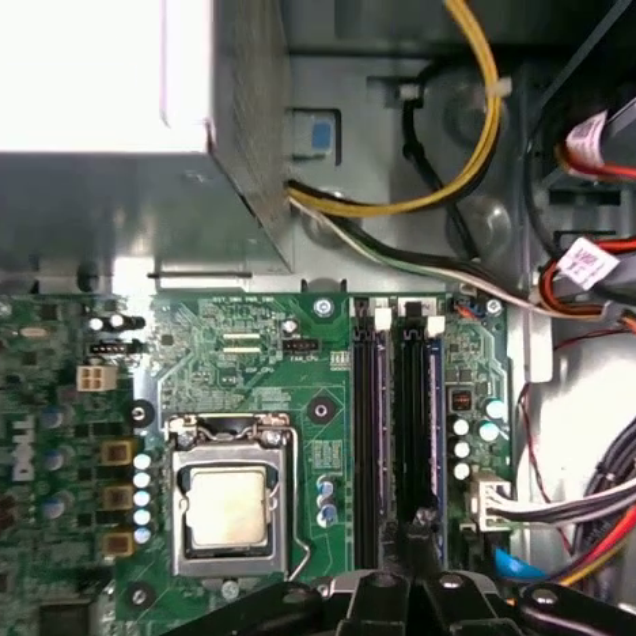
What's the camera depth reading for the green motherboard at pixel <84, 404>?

22.2 centimetres.

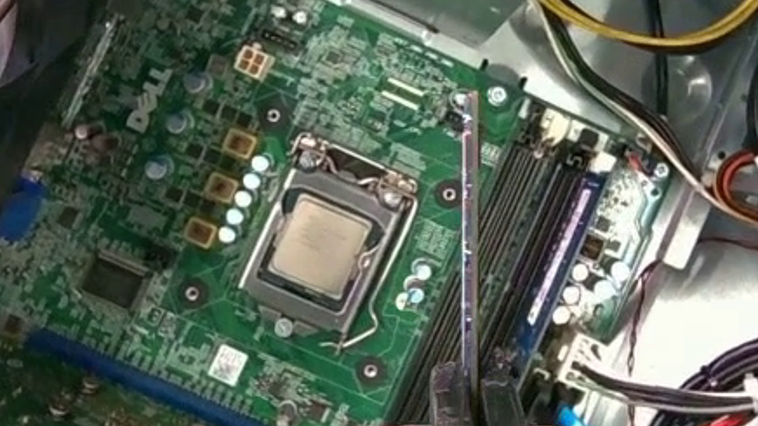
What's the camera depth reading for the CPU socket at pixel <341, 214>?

26.5 centimetres.

